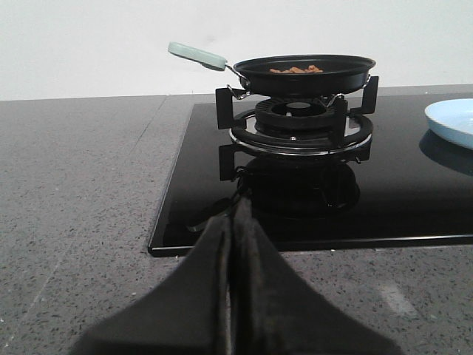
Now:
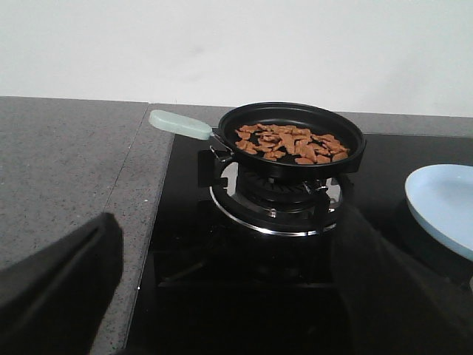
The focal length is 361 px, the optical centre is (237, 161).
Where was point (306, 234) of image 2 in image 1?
[328, 152]
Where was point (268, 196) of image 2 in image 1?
[287, 124]
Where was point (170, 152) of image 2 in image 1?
[189, 120]
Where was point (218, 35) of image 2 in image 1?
[227, 22]
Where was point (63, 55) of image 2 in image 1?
[87, 54]
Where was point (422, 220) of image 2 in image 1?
[444, 131]
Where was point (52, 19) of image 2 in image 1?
[77, 21]
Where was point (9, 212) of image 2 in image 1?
[40, 160]
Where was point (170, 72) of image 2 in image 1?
[185, 62]
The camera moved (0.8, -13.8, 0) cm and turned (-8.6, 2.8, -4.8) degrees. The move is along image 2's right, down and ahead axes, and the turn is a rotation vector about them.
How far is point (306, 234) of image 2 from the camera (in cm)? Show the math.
Same point in image 1: (328, 152)
Lens distortion: small
Without the rotation = (328, 152) rotated by (8.6, -2.8, 4.8) degrees = (313, 105)
Parallax in y = 105 - 234 = -129 px
Pixels from centre = 105 - 161 = -56 px
Depth = (focal length * move down - pixels from centre * move ahead) / parallax = (361 * (-13.8) - (-56) * 0) / (-129) = (-4981.8 - 0) / (-129) = -4981.8 / (-129) = 38.6 cm
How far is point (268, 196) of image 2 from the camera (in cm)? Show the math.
Same point in image 1: (287, 124)
Lens distortion: small
Without the rotation = (287, 124) rotated by (8.6, -2.8, 4.8) degrees = (275, 72)
Parallax in y = 72 - 196 = -124 px
Pixels from centre = 72 - 161 = -89 px
Depth = (focal length * move down - pixels from centre * move ahead) / parallax = (361 * (-13.8) - (-89) * 0) / (-124) = (-4981.8 - 0) / (-124) = -4981.8 / (-124) = 40.2 cm
